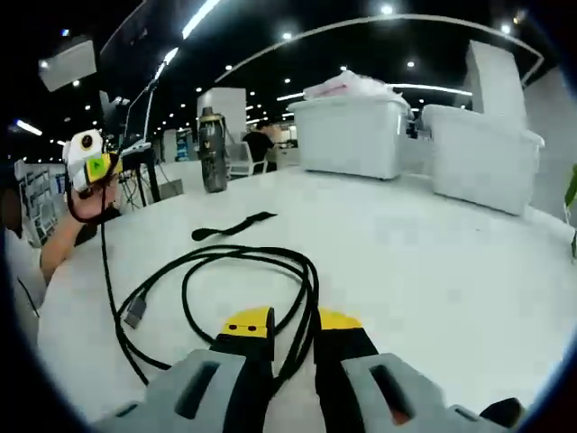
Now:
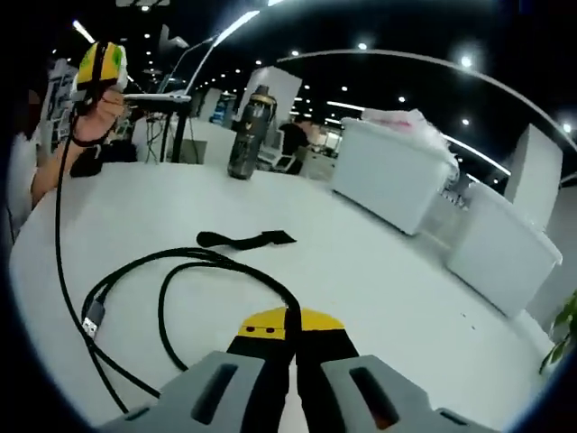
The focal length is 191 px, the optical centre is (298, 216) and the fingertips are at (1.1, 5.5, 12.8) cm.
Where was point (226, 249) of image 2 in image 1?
[219, 237]
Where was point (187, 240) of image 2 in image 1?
[187, 248]
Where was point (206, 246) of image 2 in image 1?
[201, 240]
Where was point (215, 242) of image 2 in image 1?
[206, 234]
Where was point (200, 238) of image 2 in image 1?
[194, 236]
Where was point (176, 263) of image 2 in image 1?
[191, 265]
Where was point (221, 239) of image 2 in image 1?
[211, 231]
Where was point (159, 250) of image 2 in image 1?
[170, 262]
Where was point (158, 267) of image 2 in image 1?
[179, 271]
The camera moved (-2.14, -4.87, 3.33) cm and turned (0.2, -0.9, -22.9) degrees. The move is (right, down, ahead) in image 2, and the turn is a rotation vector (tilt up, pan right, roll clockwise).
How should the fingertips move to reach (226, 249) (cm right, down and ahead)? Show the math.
Same point in image 1: (219, 237)
Lens distortion: small
Corrected for the turn = (219, 237) rotated by (-0.2, 0.9, 22.9) degrees = (220, 206)
Parallax in y = 206 − 249 = -43 px
Pixels from centre = 206 − 216 = -10 px
Depth = (focal length × move down − pixels from centre × move ahead) / parallax = (191 × (-4.87) − (-10) × 3.33) / (-43) = (-930.17 − (-33.3)) / (-43) = -896.87 / (-43) = 20.9 cm
Right of the camera ≈ -8.3 cm
Down from the camera ≈ 3.8 cm
From the fingertips = (right, down, depth) − fingertips = (-8.3, 3.8, 20.9) − (1.1, 5.5, 12.8) = (-9.4, -1.7, 8.1) cm
Between the fingers? no
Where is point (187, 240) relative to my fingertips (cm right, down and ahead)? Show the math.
Same point in image 1: (187, 248)
Lens distortion: too large to triangulate
Depth by eye ≈ 19.5 cm
Right of the camera ≈ -13.0 cm
Down from the camera ≈ 2.7 cm
From the fingertips = (right, down, depth) − fingertips = (-13.0, 2.7, 19.5) − (1.1, 5.5, 12.8) = (-14.1, -2.8, 6.7) cm
Between the fingers? no
